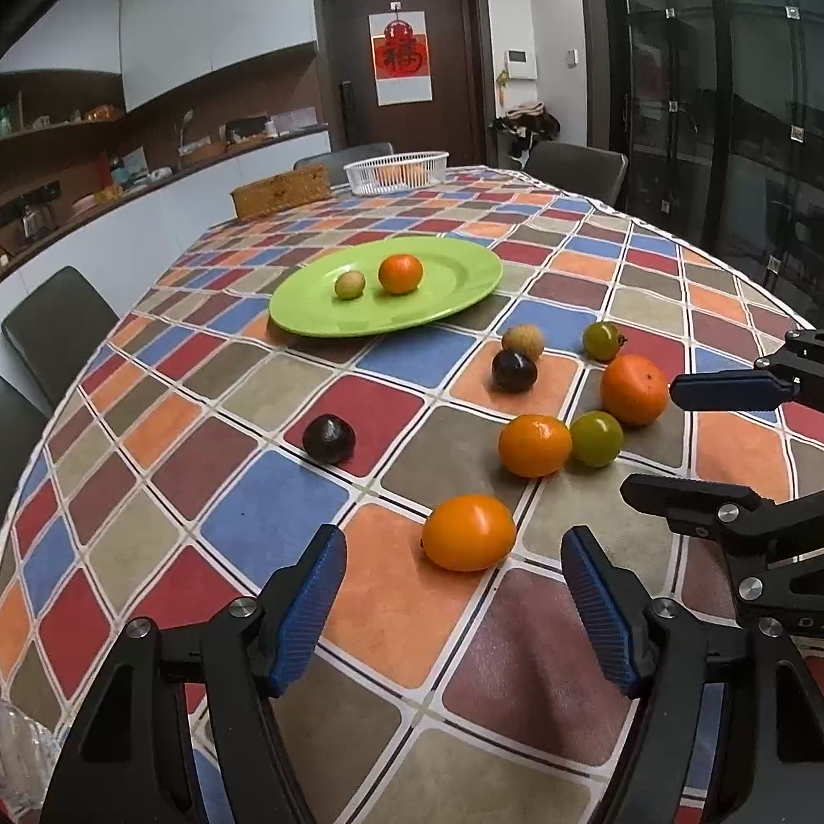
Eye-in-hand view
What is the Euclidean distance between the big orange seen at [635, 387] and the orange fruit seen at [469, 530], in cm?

12.0 cm

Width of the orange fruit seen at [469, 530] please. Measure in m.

0.037 m

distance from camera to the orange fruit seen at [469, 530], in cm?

14.6 cm

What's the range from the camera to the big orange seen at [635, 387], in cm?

19.3 cm

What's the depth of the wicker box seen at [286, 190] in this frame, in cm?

77.6 cm

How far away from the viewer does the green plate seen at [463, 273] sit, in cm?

35.3 cm

